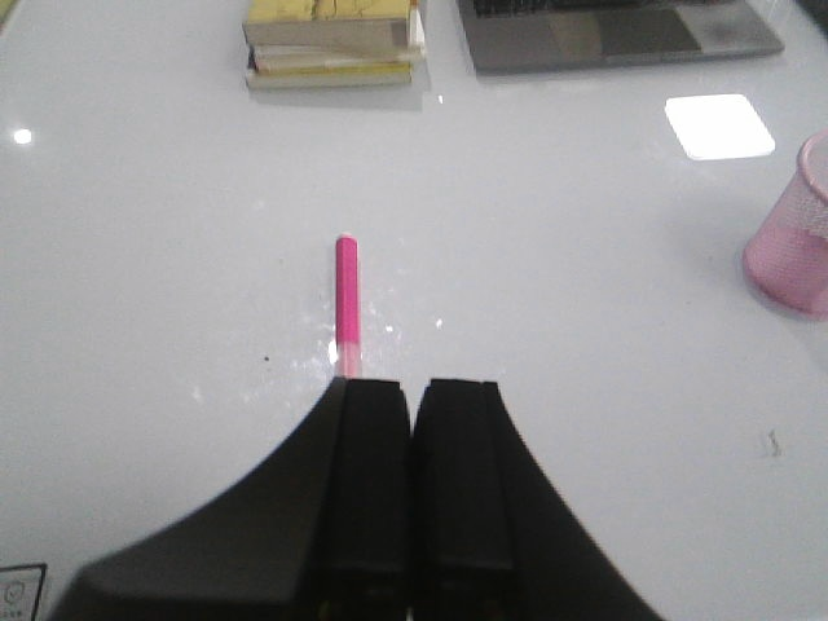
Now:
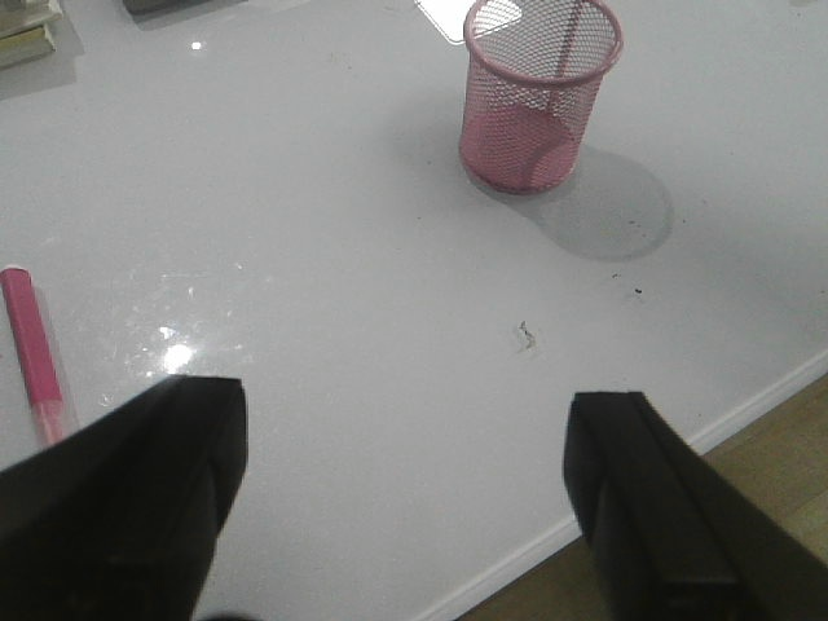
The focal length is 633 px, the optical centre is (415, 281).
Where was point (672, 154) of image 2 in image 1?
out of view
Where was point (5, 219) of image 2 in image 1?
[344, 198]
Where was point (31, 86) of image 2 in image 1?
[387, 105]
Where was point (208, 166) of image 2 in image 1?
[508, 204]
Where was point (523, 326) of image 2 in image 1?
[772, 434]
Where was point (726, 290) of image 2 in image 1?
out of view
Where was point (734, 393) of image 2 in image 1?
out of view
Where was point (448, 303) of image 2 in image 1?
[697, 388]
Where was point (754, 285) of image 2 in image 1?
out of view
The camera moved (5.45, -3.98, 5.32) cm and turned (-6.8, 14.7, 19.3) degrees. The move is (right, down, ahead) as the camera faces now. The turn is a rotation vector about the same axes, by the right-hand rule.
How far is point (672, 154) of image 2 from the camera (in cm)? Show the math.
In image 1: out of view, so can't triangulate
Depth by eye ≈ 44.2 cm
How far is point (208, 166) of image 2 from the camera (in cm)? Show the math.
In image 1: (508, 204)
Lens distortion: small
Without the rotation = (508, 204) rotated by (6.8, -14.7, -19.3) degrees = (303, 127)
Disparity in x = 303 - 208 = 95 px
Pixels from centre = 303 - 415 = -112 px
Depth = (focal length × move right - pixels from centre × move ahead) / disparity = (633 × 5.45 - (-112) × 5.32) / 95 = (3449.85 - (-595.84)) / 95 = 4045.69 / 95 = 42.6 cm
